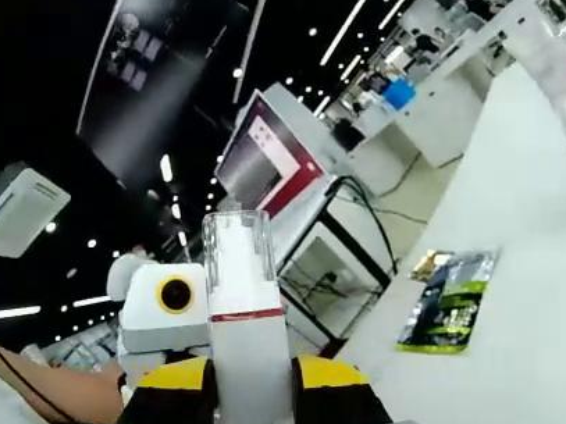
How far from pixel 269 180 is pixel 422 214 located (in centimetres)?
212.0

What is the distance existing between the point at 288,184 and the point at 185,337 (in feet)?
1.604

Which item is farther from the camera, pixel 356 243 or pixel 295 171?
pixel 356 243

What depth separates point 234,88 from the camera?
4.262 metres

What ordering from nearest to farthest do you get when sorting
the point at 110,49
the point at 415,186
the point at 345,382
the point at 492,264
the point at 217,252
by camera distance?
the point at 345,382, the point at 217,252, the point at 492,264, the point at 110,49, the point at 415,186

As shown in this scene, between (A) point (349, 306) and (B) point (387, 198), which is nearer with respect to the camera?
(A) point (349, 306)

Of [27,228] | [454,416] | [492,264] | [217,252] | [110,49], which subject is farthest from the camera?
[27,228]

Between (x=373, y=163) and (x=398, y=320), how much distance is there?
344.8 centimetres

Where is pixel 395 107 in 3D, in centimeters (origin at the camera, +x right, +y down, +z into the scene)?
(118.7, -108.9, 278.2)

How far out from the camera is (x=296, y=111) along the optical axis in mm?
4574

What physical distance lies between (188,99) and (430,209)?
7.547ft

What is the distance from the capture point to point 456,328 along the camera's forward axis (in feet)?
0.831

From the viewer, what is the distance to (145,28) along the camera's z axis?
0.526 m

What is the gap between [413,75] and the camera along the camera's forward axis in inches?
147.80

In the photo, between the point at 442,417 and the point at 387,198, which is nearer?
the point at 442,417

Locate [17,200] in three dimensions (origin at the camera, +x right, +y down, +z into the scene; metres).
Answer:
(-2.179, -0.140, 1.701)

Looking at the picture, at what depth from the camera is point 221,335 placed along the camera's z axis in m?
0.100

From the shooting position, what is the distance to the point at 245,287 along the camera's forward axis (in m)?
0.110

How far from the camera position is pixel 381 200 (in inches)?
145.69

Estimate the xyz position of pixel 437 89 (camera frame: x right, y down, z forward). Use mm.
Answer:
(1403, -1104, 2221)

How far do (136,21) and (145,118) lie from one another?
0.254 meters

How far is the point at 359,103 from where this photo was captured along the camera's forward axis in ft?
16.371

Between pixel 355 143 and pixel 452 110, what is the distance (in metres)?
1.477
